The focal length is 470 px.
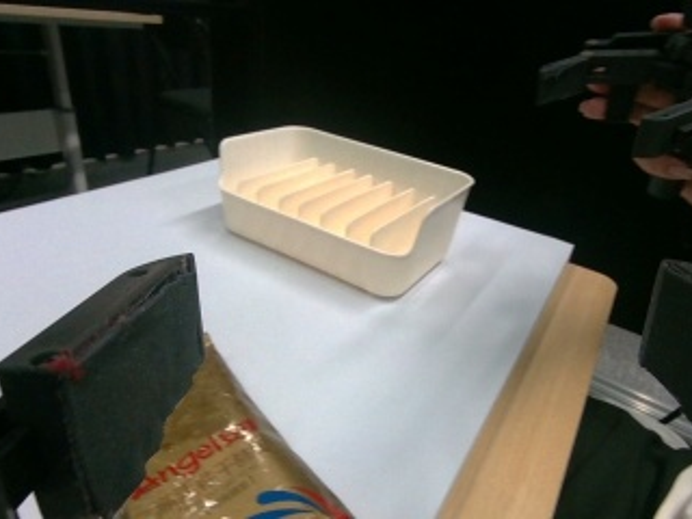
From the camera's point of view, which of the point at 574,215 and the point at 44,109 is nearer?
the point at 574,215

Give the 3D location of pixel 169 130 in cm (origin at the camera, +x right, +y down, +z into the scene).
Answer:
(-97.0, -71.2, 266.4)

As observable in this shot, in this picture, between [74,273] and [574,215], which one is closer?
[74,273]

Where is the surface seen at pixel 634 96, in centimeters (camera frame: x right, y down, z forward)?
(20.0, -11.3, 31.0)

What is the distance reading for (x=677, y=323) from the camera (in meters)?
0.077

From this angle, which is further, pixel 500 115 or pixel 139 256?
pixel 500 115

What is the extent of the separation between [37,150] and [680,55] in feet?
6.497

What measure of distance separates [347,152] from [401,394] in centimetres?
30.2

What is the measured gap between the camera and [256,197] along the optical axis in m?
0.463

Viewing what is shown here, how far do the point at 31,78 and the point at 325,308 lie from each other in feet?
6.422

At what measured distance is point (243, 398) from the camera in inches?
10.80

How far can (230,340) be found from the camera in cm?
35.4

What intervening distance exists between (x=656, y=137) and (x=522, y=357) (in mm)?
223

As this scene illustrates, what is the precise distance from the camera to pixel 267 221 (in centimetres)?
45.3

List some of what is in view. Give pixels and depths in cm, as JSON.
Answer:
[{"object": "packet", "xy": [223, 463], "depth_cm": 23.2}, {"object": "ribbed tray", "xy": [340, 206], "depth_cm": 43.4}]

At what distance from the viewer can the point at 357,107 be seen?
1.216 meters

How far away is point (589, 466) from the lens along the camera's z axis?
328 mm

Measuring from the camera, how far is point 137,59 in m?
2.383
